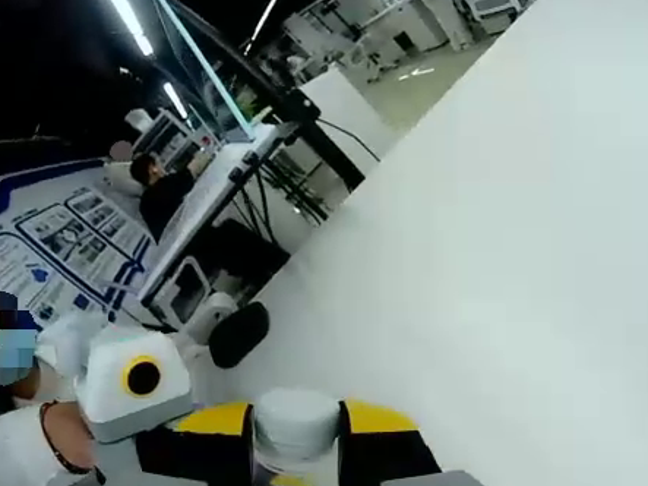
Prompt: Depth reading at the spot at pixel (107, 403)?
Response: 124 mm

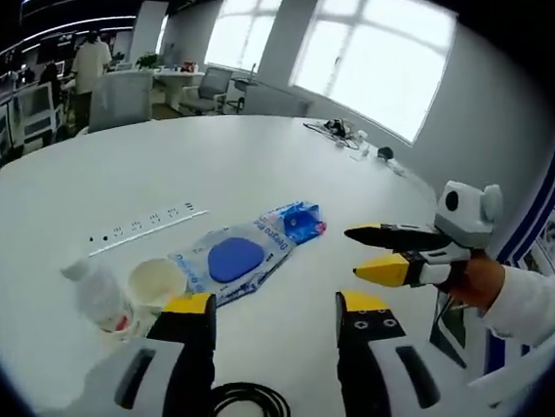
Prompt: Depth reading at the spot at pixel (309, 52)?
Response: 2053 mm

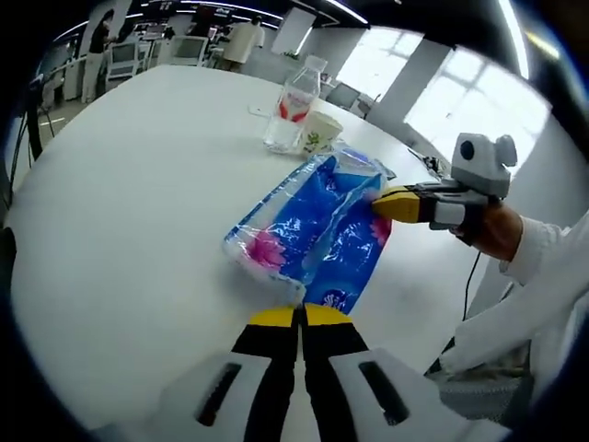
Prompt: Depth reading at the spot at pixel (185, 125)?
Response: 268 mm

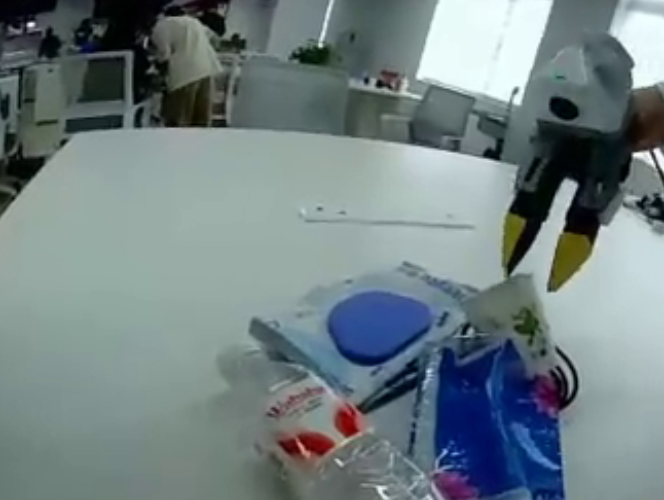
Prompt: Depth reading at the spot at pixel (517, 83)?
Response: 3308 mm

